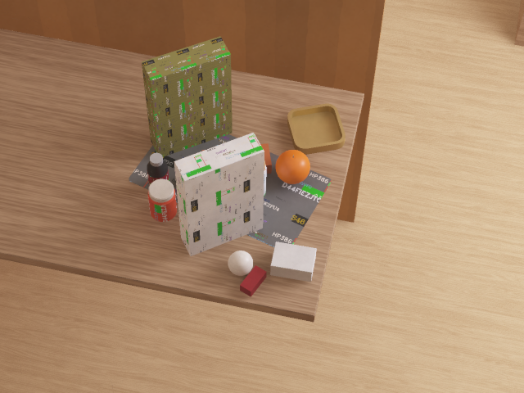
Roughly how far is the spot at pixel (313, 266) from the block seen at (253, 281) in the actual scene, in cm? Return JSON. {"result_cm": 14}
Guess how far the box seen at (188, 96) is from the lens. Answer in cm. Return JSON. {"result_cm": 267}
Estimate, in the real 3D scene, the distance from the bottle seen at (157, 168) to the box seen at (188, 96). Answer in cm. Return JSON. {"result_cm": 18}
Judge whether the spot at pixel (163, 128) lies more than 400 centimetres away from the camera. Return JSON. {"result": false}
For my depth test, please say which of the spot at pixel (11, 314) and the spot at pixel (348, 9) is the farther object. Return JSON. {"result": "spot at pixel (11, 314)"}
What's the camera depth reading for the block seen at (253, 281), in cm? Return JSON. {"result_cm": 259}
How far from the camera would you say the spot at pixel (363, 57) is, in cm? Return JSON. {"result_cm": 305}
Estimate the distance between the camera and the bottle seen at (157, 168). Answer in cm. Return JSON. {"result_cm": 268}
